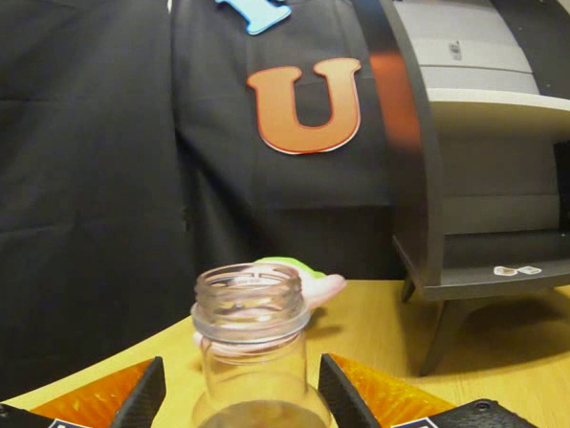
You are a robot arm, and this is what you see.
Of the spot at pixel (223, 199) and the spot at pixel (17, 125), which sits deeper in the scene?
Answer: the spot at pixel (223, 199)
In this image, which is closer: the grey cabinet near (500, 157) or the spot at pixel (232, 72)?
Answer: the grey cabinet near (500, 157)
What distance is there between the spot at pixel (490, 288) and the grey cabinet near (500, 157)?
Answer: 13.2 inches
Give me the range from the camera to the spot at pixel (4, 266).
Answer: 16.1 inches
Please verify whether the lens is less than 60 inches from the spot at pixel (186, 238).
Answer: yep
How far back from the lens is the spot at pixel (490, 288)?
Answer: 9.0 inches
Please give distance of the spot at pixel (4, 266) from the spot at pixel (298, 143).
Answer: 29.4 inches
